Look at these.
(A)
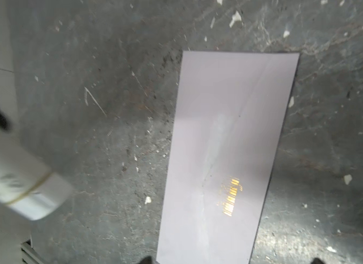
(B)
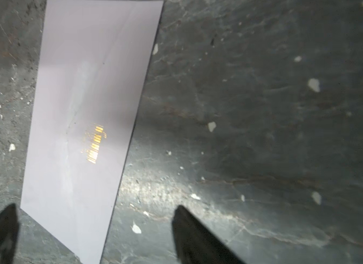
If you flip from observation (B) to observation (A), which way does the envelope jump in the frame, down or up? down
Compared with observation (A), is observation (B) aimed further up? no
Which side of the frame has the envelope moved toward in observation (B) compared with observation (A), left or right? left
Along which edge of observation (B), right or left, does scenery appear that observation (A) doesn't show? right
